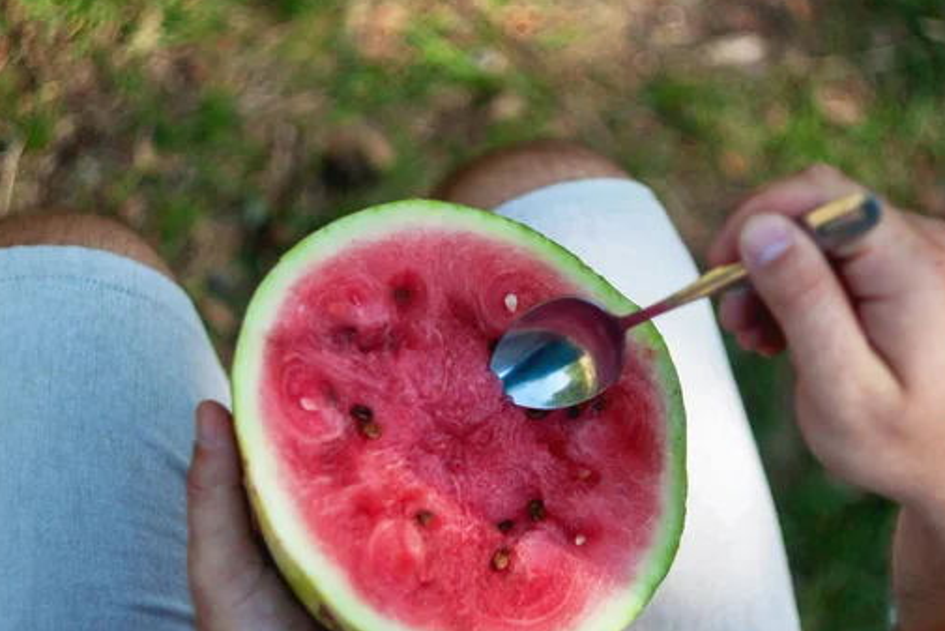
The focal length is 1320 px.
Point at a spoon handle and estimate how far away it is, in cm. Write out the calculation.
Position in the image: (814, 221)
Edge pixels: (622, 326), (878, 203)
Size in the image = √((878 - 622)² + (326 - 203)²) = 284 px
Physical size ≈ 11.3 cm
Distance = focal length · physical size / size in the image = 1320 · 11.3 / 284 = 52.5 cm
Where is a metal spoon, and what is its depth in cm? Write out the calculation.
Position in the image: (596, 336)
Edge pixels: (502, 381), (876, 205)
Size in the image = √((876 - 502)² + (381 - 205)²) = 413 px
Physical size ≈ 17.6 cm
Distance = focal length · physical size / size in the image = 1320 · 17.6 / 413 = 56.3 cm
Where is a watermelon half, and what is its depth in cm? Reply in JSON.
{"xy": [450, 448], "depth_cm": 56.4}
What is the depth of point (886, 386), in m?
0.571
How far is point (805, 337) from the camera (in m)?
0.559
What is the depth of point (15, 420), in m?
0.667
